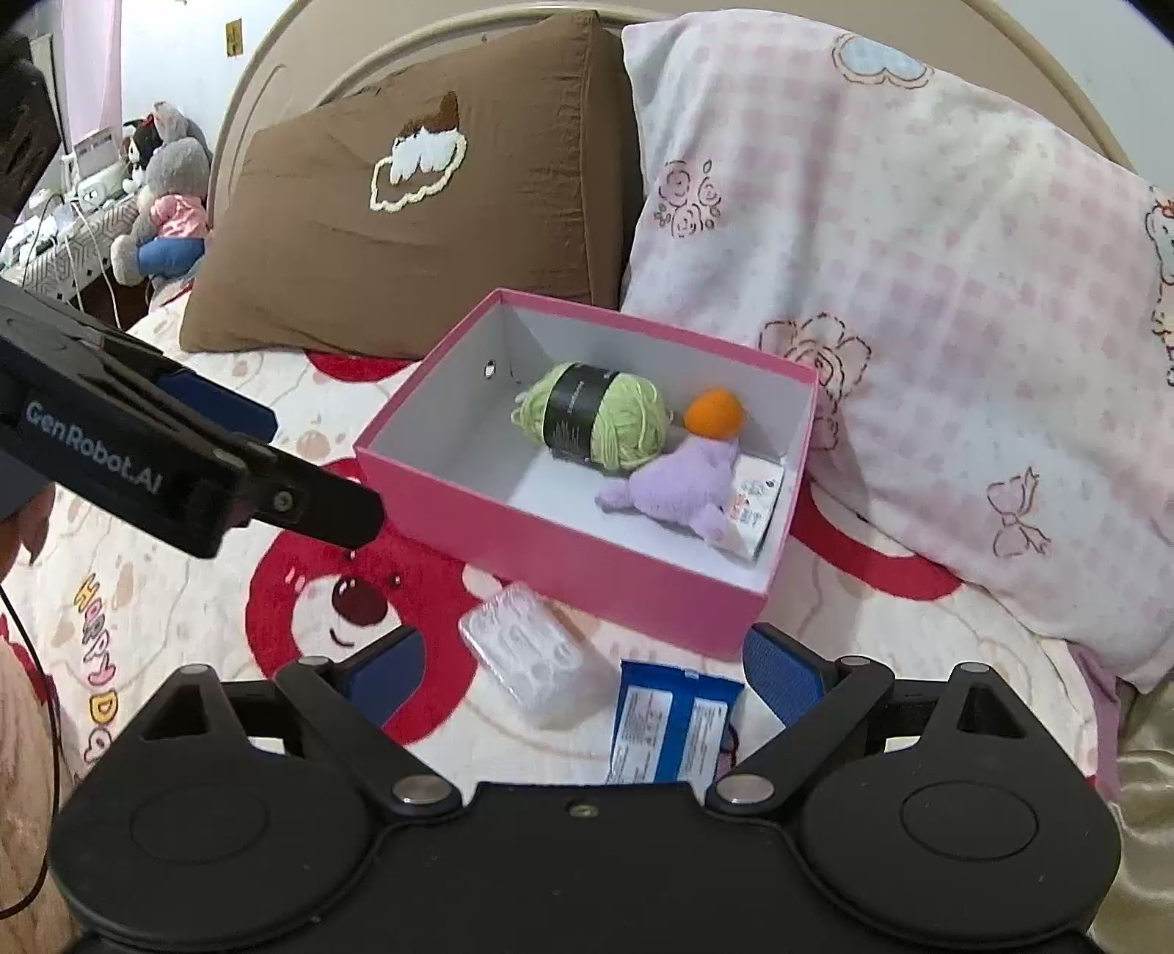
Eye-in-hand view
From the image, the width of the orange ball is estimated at 0.050 metres.
